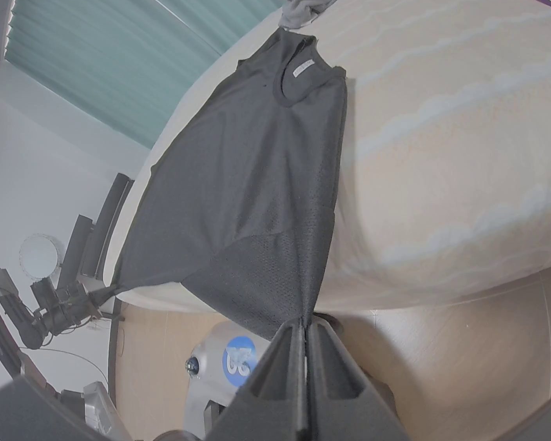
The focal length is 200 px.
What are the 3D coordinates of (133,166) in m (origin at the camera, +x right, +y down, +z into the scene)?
(-1.798, -0.663, 2.249)

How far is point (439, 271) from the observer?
0.107 meters

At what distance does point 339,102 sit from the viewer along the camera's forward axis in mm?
142

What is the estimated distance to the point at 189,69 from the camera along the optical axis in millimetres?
1501

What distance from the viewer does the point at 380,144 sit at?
113mm

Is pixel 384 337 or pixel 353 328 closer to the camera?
pixel 384 337

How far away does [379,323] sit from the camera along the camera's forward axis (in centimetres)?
41.3

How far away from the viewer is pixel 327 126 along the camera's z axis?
13.7 centimetres

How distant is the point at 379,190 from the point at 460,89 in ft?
0.296

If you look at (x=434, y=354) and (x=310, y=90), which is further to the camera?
(x=434, y=354)

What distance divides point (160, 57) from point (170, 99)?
1.503ft

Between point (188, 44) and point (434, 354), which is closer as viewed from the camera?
point (434, 354)

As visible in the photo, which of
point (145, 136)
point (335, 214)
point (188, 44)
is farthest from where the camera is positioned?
point (145, 136)

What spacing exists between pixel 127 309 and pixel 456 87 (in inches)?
106.97

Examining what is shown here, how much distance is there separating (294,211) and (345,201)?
1.48 inches

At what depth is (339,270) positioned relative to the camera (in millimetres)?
130

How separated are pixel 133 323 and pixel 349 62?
230.6cm

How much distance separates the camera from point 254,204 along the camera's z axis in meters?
0.175

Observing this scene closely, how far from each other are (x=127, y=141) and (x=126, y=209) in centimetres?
207.3

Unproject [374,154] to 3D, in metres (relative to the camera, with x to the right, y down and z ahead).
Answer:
(0.062, -0.042, 0.114)

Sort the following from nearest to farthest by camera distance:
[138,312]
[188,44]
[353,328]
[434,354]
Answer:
[434,354] < [353,328] < [188,44] < [138,312]

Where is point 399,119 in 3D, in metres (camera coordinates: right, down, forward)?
(0.079, -0.066, 0.108)

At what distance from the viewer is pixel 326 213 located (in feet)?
0.376
